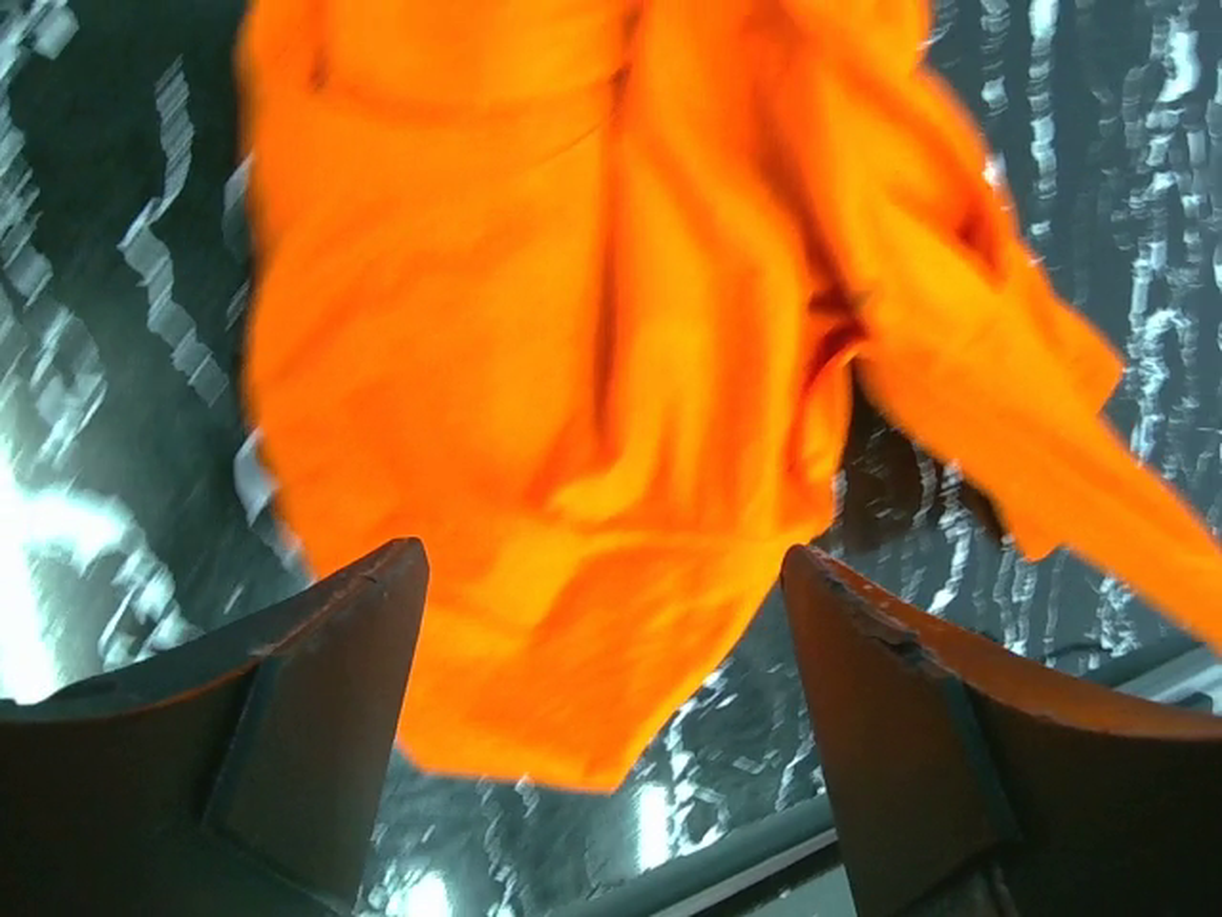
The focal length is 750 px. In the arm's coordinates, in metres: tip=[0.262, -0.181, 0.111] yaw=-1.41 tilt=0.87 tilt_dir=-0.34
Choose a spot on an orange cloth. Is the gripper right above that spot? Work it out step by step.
Orange cloth: pixel (592, 249)
Spot straight below the gripper: (454, 489)
Error right in the image: about 0.046 m
Error up in the image: about 0.077 m
Image right, in the arm's axes = (cos(yaw), sin(yaw)) = (cos(-1.41), sin(-1.41)) = (0.160, -0.987)
Image up, in the arm's axes = (-sin(yaw), cos(yaw)) = (0.987, 0.160)
Move = error right * image right + error up * image up = 0.046 * (0.160, -0.987) + 0.077 * (0.987, 0.160) = (0.083, -0.033) m
Target = tip + move = (0.262, -0.181) + (0.083, -0.033) = (0.345, -0.214) m
Distance to move = sqrt(0.083^2 + (-0.033)^2) = 0.089 m
Lined up (within 0.02 m)? 0.089 >= 0.02, so no
